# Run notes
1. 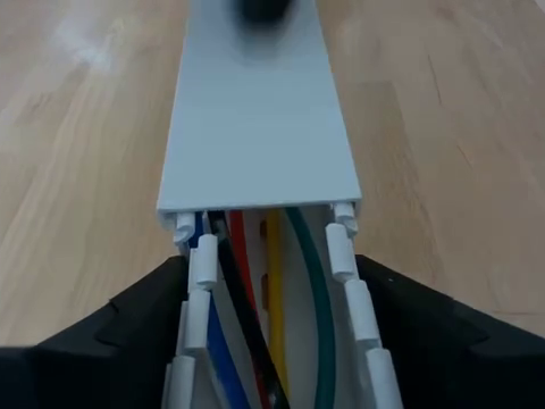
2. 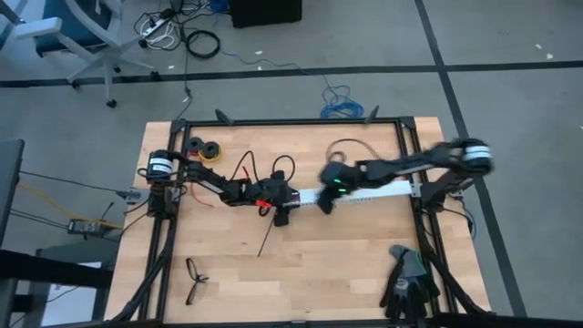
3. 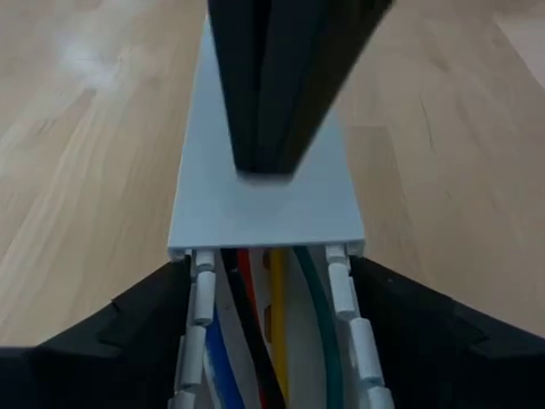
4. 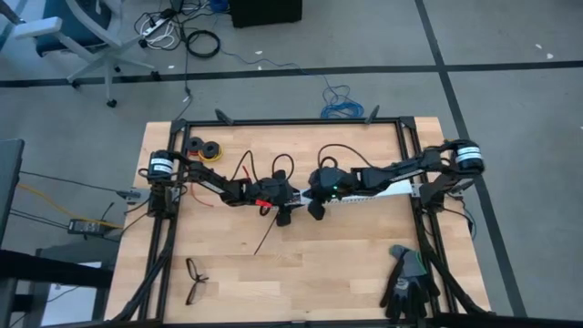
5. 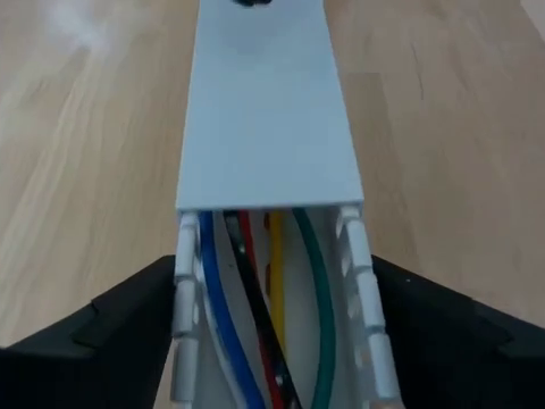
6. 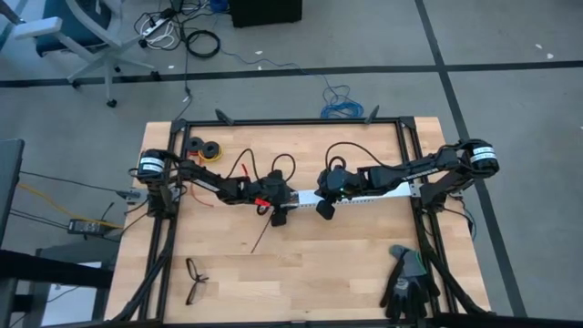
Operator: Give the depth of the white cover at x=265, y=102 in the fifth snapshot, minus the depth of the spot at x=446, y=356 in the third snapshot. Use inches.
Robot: 1.8 inches
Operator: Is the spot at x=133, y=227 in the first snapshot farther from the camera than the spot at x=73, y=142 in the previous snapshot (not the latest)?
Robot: no
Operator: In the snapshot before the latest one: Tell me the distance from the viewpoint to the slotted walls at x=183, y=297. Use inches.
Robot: around 3.4 inches
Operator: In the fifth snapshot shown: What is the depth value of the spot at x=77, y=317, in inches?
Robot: around 2.5 inches
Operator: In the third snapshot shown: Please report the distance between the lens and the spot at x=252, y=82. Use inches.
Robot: around 2.7 inches
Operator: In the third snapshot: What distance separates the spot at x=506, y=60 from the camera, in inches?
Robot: around 8.9 inches
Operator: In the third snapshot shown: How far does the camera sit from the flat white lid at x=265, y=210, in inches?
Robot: around 3.9 inches
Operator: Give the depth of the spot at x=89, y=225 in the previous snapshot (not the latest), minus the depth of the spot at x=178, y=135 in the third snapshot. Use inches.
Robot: -1.6 inches
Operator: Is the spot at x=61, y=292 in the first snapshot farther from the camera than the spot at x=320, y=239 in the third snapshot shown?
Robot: yes
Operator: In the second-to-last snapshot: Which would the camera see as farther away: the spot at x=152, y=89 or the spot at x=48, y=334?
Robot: the spot at x=152, y=89
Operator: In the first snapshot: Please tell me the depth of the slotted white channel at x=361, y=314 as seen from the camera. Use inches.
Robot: around 3.3 inches
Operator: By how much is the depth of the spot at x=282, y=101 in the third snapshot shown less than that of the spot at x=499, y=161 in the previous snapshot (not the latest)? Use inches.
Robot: 3.7 inches
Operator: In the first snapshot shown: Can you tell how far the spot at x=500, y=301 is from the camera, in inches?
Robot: around 4.7 inches
